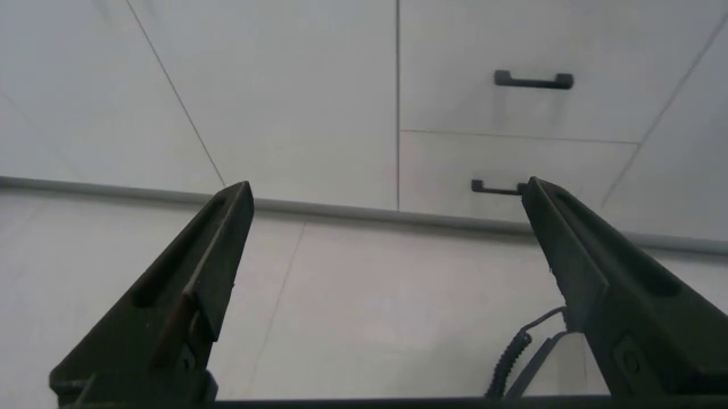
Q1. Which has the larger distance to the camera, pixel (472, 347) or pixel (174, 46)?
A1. pixel (472, 347)

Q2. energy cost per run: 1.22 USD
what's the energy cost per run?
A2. 1.22 USD

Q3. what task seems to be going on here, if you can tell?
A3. not clear, maybe about to open something

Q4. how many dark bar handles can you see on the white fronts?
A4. two

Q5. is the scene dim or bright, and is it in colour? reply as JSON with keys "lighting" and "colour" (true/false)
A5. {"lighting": "dim", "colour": true}

